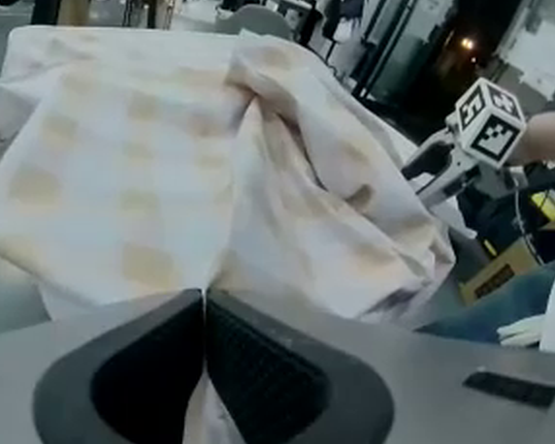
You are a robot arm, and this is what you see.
[request] Does the camera see pixel column 66, row 61 at a greater distance than pixel column 303, row 4? (Y/N)
[reply] N
[request] Estimate the distance from the camera to pixel column 356, row 2. Use centimeters.
[reply] about 289 centimetres
[request] Guess how far pixel column 458, row 119 is from the lens. Use centimeters.
[reply] about 39 centimetres
[request] What depth does the camera see pixel column 464, row 84 at? Use centimeters.
[reply] about 258 centimetres
[request] How far is pixel column 142, row 22 from me, looking through this camera? Use centimeters.
[reply] about 230 centimetres
